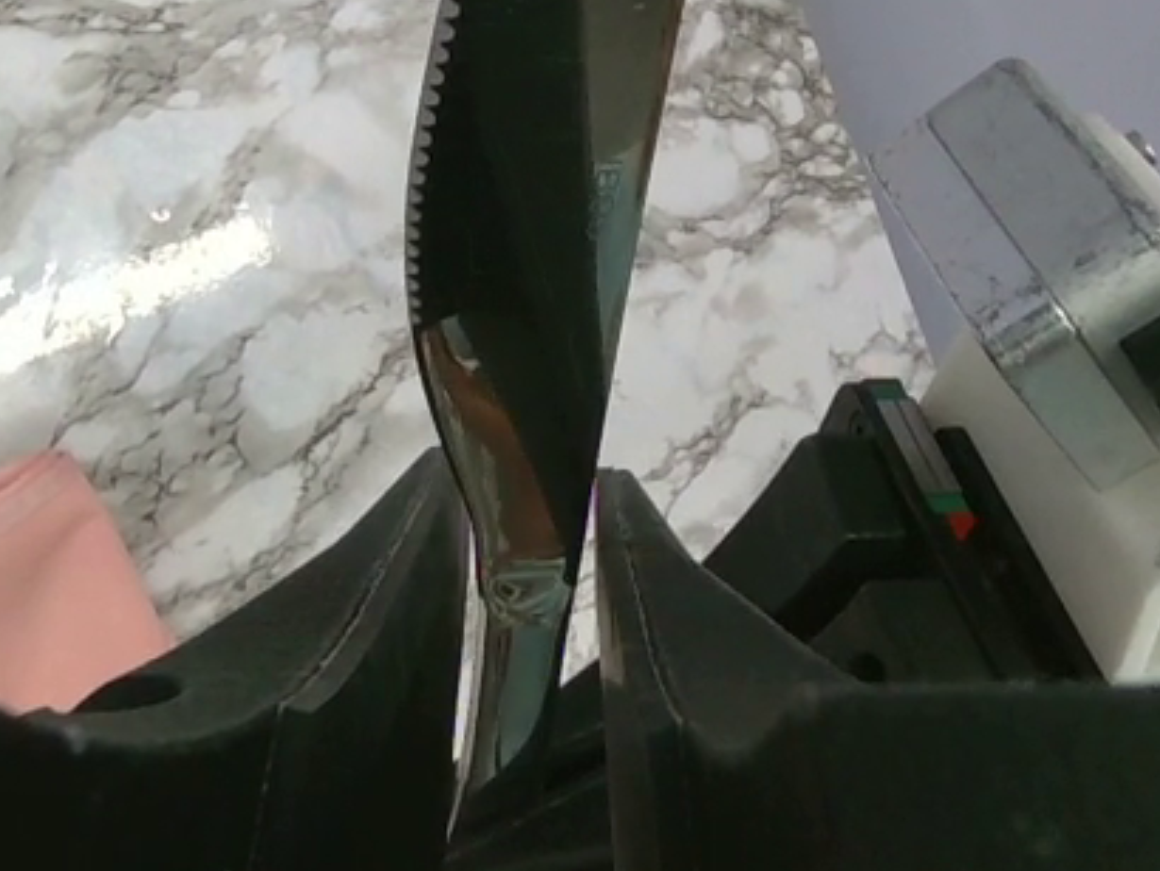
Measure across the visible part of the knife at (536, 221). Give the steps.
Real span: about 2.2 cm
Edges: (408, 197), (636, 241)
Span in pixels = sqrt((636 - 408)^2 + (241 - 197)^2) = 232 px
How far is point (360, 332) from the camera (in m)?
0.46
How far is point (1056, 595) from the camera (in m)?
0.15
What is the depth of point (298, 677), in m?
0.08
